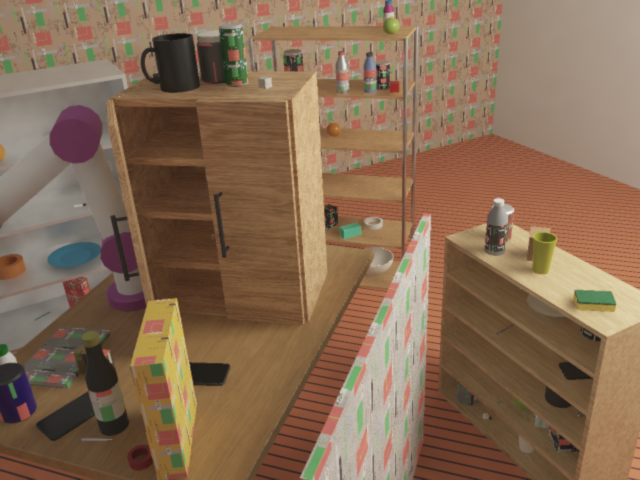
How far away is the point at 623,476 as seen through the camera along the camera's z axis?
200.2cm

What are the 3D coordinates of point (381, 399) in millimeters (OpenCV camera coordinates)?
(141, 365, 1455)

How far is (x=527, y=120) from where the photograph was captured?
4.665 meters

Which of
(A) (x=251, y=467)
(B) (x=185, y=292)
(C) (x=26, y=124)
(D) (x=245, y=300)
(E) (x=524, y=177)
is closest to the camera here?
(A) (x=251, y=467)

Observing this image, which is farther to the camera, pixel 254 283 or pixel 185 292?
pixel 185 292

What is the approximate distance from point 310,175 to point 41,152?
63.7cm

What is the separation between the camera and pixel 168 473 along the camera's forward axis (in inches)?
46.64

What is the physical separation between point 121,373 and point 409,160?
3448 mm

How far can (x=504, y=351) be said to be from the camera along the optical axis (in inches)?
79.33

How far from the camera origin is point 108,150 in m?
2.595

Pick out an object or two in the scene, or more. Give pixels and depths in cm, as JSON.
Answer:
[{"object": "jar", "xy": [210, 57], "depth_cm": 146.5}, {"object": "bottle", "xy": [104, 388], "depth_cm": 124.4}]

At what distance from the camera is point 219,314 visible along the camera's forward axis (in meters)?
1.659

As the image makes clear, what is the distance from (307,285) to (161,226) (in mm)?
427

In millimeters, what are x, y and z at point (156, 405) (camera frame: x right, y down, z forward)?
(-285, 288, 1107)

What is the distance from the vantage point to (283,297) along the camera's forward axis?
157.2 centimetres

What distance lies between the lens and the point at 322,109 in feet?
13.813

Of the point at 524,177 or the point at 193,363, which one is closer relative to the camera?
the point at 193,363

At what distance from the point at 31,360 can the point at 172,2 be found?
2.542 metres
